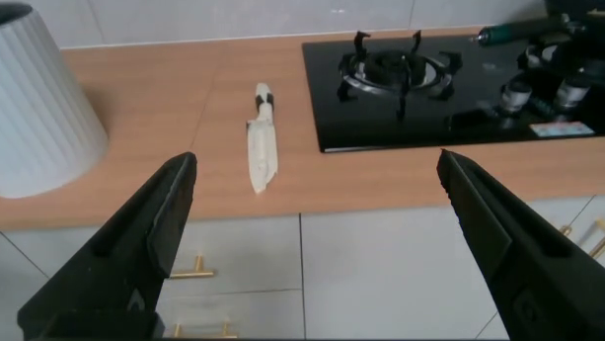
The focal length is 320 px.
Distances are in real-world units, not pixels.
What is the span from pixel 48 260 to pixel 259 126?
0.386 m

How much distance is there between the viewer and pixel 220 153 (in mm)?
447

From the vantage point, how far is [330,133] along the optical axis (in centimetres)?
46.8

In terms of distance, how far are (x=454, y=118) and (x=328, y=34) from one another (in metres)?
0.385

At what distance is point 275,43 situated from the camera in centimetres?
71.6

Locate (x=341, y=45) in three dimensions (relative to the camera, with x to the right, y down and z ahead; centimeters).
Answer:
(8.3, -26.5, 68.2)

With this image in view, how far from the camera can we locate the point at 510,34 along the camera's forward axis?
512 mm

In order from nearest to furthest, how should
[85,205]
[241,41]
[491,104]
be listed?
[85,205] < [491,104] < [241,41]

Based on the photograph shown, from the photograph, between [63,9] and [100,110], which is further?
[63,9]

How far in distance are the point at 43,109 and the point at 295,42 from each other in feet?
1.632

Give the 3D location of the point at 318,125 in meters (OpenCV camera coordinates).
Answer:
(0.023, -0.068, 0.483)

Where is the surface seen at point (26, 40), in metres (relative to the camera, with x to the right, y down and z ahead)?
(-0.301, -0.142, 0.338)

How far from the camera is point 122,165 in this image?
1.425ft

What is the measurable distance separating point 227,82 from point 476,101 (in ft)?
1.408

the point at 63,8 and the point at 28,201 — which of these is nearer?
the point at 28,201

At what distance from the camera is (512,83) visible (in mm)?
508

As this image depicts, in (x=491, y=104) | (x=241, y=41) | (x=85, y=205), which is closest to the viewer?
(x=85, y=205)

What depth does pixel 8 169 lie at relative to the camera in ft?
1.259

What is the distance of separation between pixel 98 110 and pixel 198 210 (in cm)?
31.1

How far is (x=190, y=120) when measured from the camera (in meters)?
0.507

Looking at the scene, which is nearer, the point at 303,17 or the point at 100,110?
the point at 100,110

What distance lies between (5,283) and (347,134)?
0.620m

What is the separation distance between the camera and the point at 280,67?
2.060ft
